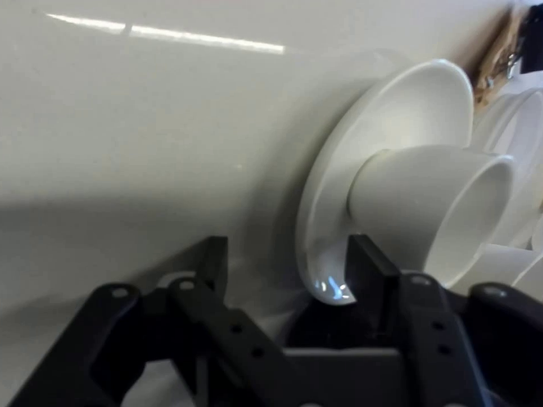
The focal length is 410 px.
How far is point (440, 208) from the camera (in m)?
0.148
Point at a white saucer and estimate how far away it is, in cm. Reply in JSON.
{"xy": [412, 112], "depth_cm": 18.6}
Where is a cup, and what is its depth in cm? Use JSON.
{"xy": [430, 191], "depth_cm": 15.5}
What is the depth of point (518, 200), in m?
0.377
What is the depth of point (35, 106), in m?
0.105
